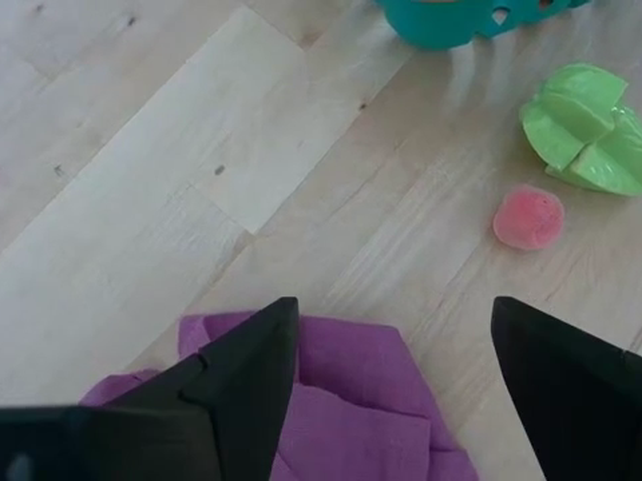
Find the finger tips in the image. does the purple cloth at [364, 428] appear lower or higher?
Lower
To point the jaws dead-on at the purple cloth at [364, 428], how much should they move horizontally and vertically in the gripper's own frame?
Left 0.3 in, down 3.2 in
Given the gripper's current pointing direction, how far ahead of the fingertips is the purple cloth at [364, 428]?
Approx. 2.0 in
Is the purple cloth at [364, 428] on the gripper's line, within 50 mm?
Nope
